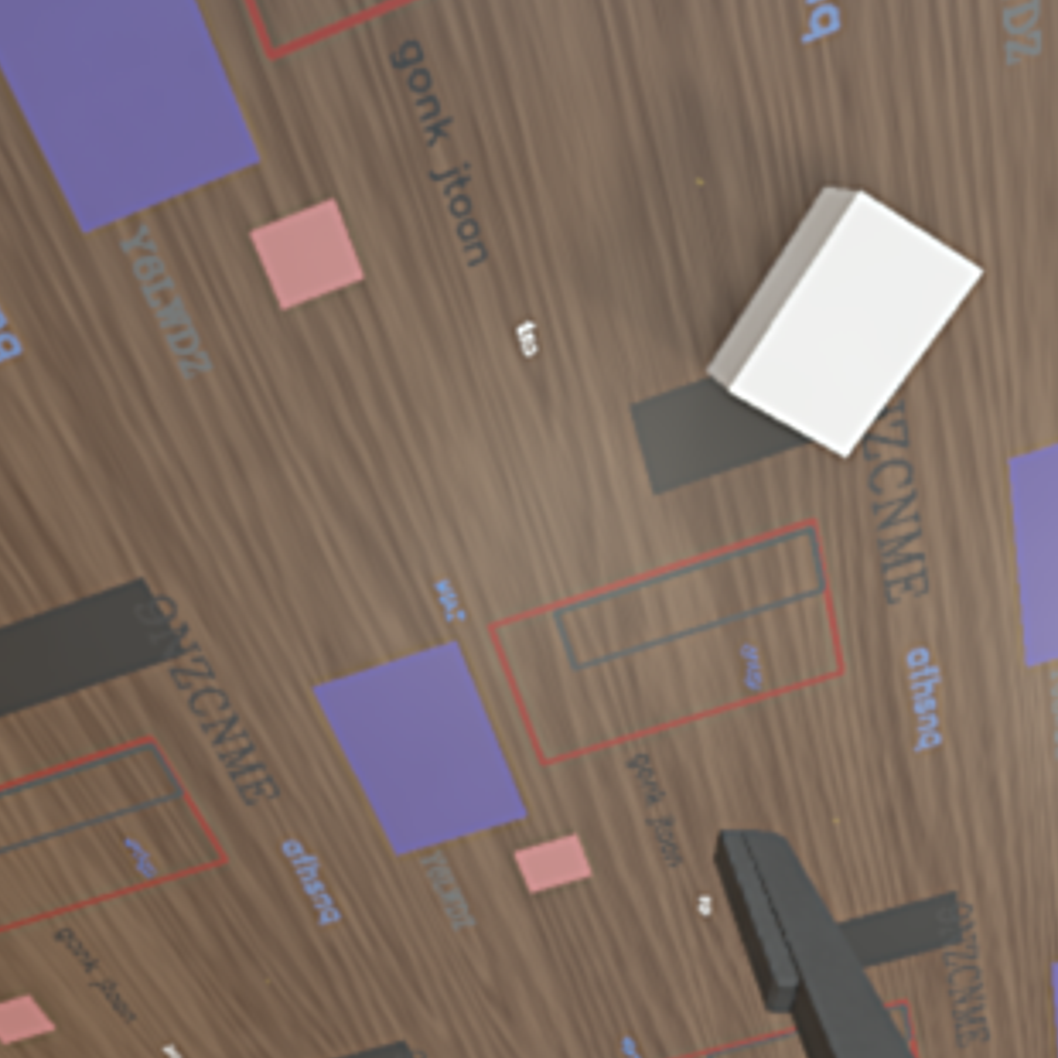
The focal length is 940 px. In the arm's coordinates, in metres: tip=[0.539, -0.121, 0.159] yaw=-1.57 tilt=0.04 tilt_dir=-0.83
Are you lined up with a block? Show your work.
Block: at (841, 319)
Going straight down, the gripper lands at: (384, 475)
Gap right in the image: about 0.090 m
Gap up in the image: about 0.038 m
Image right, in the arm's axes = (cos(yaw), sin(yaw)) = (cos(-1.57), sin(-1.57)) = (0.001, -1.000)
Image up, in the arm's axes = (-sin(yaw), cos(yaw)) = (1.000, 0.001)
Move = gap right * image right + gap up * image up = 0.090 * (0.001, -1.000) + 0.038 * (1.000, 0.001) = (0.038, -0.090) m
Target = tip + move = (0.539, -0.121) + (0.038, -0.090) = (0.577, -0.211) m
Distance to move = sqrt(0.038^2 + (-0.090)^2) = 0.098 m
Lined up (within 0.02 m)? 0.098 >= 0.02, so no
